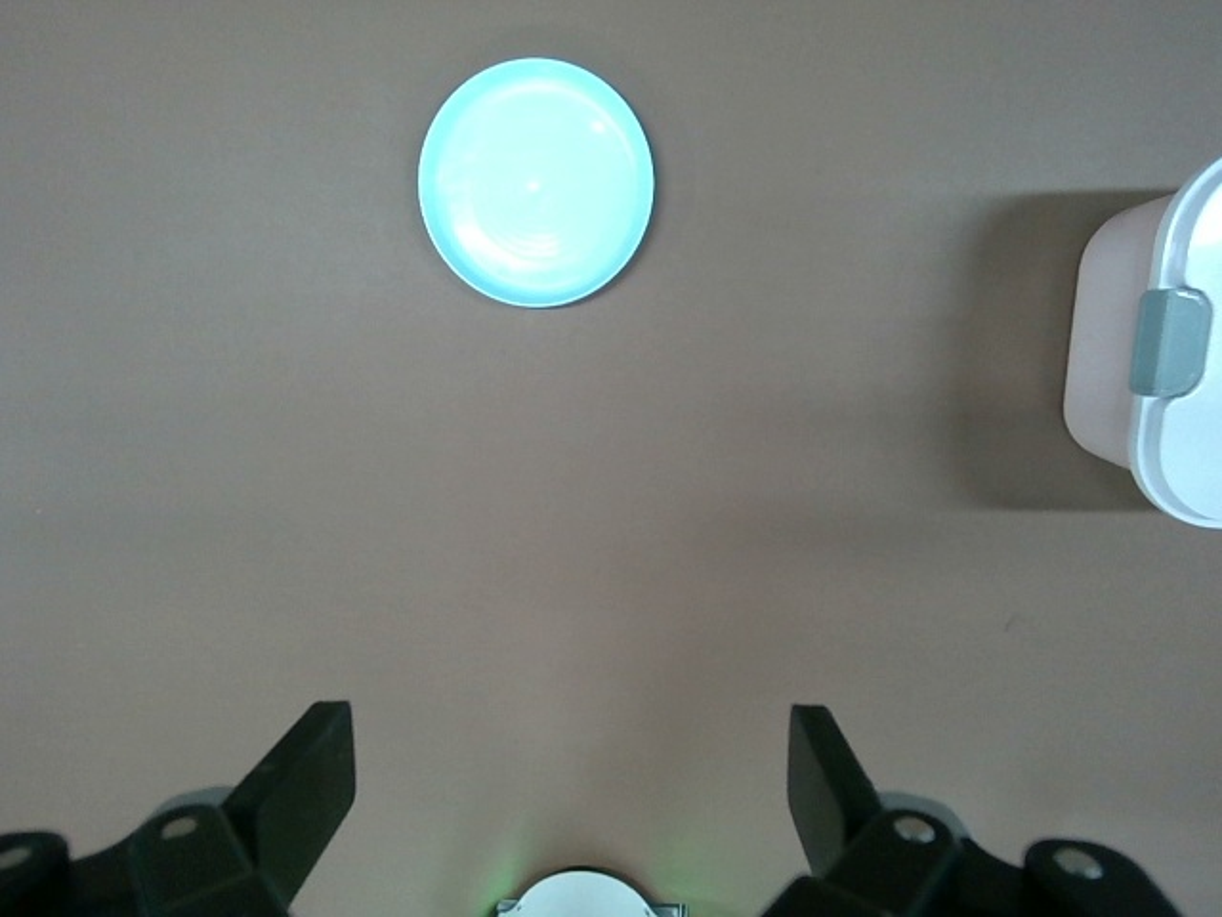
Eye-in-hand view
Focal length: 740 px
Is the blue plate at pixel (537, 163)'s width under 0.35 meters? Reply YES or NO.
YES
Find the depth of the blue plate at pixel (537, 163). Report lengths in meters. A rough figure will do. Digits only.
0.58
